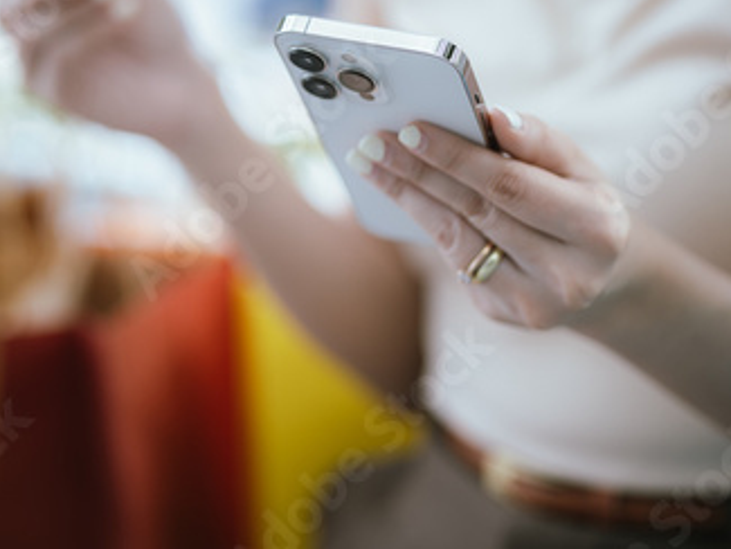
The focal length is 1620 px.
Q: Grasp planning: width of the white smartphone? Answer in a sentence.
A: The real-world width of the white smartphone is close to 2.7 in.
Q: Range to the white smartphone? Answer in a sentence.
A: From the lens, the white smartphone is about 27.8 in away.
